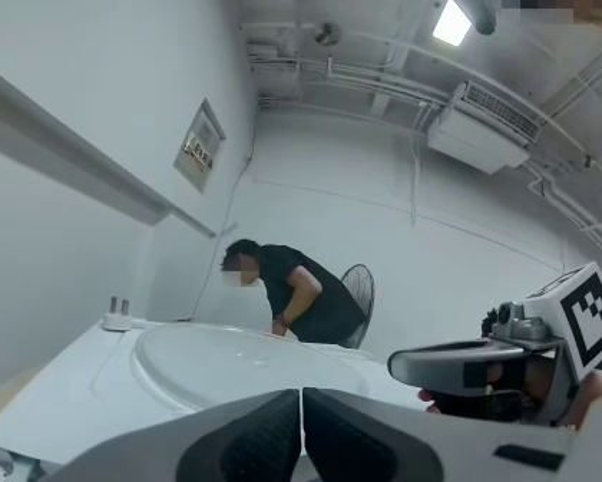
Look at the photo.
Question: What distance is the surface at <218, 267> from the camera at? Roughly is fine.
Answer: 185cm

Question: Which one's further back, the surface at <436, 235> or the surface at <371, 380>?
Answer: the surface at <436, 235>

Question: From where the camera stands, is the surface at <437, 200> or the surface at <135, 231> closer?
Answer: the surface at <135, 231>

Question: Which of these two is further from the camera: the surface at <169, 124>, the surface at <311, 194>?
Answer: the surface at <311, 194>

Question: What is the direct line distance between the surface at <135, 231> and the surface at <169, 124>? Roughly is fine.
Answer: 65cm

Question: Calculate the distance from the surface at <437, 200> to the surface at <218, 267>. Roughly is fine.
Answer: 229cm

